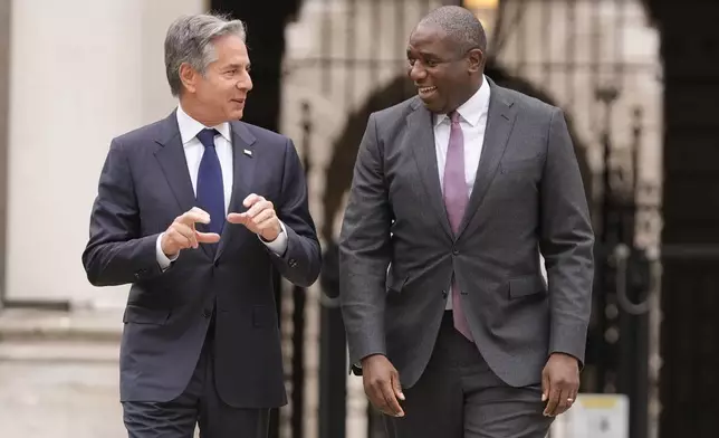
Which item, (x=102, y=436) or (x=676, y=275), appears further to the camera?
(x=676, y=275)

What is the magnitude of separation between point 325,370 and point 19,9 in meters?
3.07

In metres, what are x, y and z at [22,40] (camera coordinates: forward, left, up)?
(12.63, 1.53, 0.81)

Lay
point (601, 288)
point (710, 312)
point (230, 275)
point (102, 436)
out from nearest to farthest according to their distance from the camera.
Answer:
point (230, 275) < point (102, 436) < point (601, 288) < point (710, 312)

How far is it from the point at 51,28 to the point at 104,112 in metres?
0.45

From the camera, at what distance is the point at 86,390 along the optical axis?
1229cm

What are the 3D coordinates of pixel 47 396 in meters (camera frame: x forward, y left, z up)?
(12.30, 1.38, -0.79)

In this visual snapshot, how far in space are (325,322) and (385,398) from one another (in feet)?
23.7

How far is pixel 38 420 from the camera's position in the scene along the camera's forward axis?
12.3 meters

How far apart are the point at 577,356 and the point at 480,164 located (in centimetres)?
60

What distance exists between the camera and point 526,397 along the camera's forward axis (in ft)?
25.2

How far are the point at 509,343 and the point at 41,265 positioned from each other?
17.3ft

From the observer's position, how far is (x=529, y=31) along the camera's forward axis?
2449 centimetres

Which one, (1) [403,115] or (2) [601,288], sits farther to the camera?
(2) [601,288]

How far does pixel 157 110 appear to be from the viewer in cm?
1280

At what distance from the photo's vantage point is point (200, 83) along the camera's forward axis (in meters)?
7.71

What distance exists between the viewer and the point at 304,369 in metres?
18.6

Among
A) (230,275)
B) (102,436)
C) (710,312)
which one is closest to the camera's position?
(230,275)

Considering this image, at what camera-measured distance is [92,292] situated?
41.6 ft

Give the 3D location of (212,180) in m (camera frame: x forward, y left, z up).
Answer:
(7.72, 0.41, 0.11)

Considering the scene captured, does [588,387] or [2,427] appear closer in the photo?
[2,427]

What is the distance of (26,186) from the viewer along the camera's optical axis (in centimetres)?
1264

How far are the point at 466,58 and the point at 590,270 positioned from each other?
700 millimetres
